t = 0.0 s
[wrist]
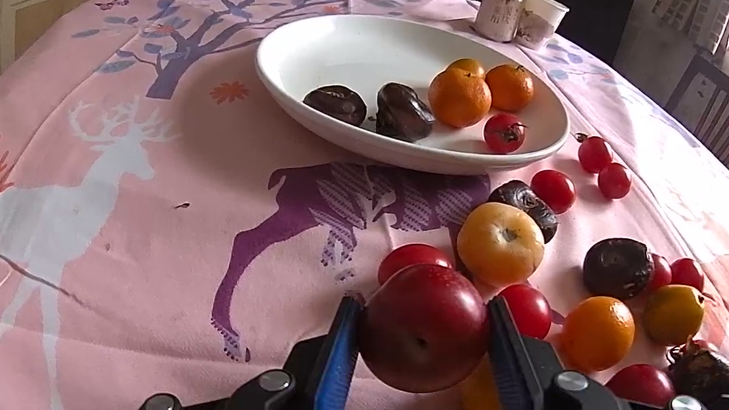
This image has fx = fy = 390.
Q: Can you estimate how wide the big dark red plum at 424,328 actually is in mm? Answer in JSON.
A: {"value_mm": 37}
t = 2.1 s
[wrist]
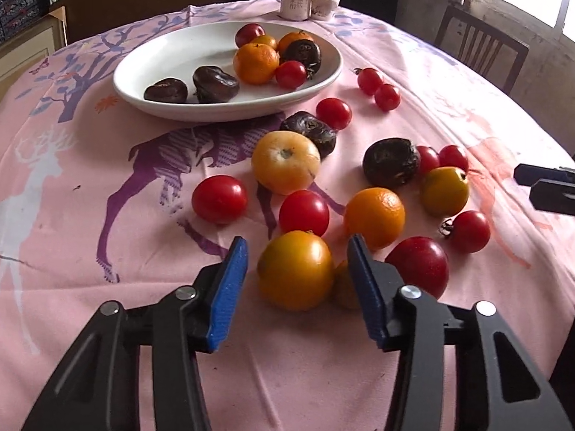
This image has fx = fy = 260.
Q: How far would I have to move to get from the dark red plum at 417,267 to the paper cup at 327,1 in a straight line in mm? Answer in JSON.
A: {"value_mm": 554}
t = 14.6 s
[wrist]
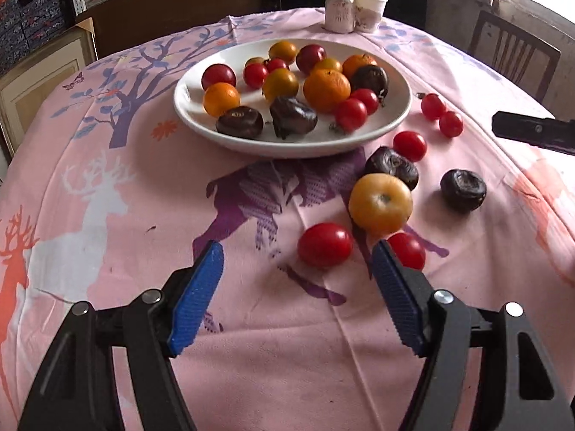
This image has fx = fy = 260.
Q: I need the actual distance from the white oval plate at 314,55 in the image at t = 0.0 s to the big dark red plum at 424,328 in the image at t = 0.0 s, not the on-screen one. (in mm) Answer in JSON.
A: {"value_mm": 290}
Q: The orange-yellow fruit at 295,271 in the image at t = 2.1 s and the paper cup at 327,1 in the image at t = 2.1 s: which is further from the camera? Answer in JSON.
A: {"value": "paper cup"}
